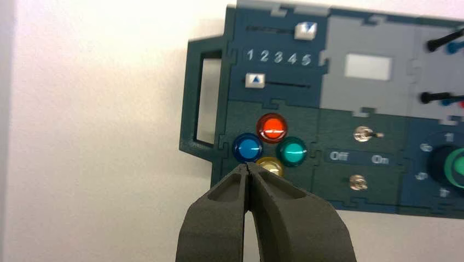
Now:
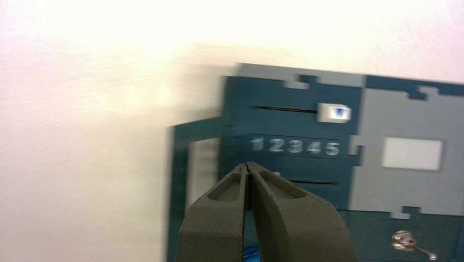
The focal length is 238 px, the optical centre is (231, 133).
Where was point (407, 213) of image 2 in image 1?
[366, 113]
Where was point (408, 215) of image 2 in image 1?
[366, 114]
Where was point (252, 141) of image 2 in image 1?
[248, 53]
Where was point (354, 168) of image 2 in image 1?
[323, 75]
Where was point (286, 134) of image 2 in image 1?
[272, 48]
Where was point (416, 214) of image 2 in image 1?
[373, 114]
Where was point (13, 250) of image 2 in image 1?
[63, 160]
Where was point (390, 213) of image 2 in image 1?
[352, 112]
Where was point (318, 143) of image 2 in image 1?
[294, 54]
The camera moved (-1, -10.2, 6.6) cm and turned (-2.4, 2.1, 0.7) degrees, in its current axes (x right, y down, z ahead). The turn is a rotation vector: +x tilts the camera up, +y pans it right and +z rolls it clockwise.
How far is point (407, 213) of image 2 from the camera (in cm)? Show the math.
In image 1: (366, 113)
Lens distortion: small
Corrected for the turn = (366, 113) rotated by (2.4, -2.1, -0.7) degrees = (355, 102)
Shift in y = 102 - 213 = -111 px
Pixels from centre = 102 - 133 = -31 px
Depth = (focal length × move down - pixels from centre × move ahead) / shift = (238 × (-10.2) - (-31) × 6.6) / (-111) = (-2427.6 - (-204.6)) / (-111) = -2223 / (-111) = 20.0 cm
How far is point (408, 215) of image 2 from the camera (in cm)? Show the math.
In image 1: (366, 114)
Lens distortion: small
Corrected for the turn = (366, 114) rotated by (2.4, -2.1, -0.7) degrees = (355, 103)
Shift in y = 103 - 215 = -112 px
Pixels from centre = 103 - 133 = -30 px
Depth = (focal length × move down - pixels from centre × move ahead) / shift = (238 × (-10.2) - (-30) × 6.6) / (-112) = (-2427.6 - (-198)) / (-112) = -2229.6 / (-112) = 19.9 cm
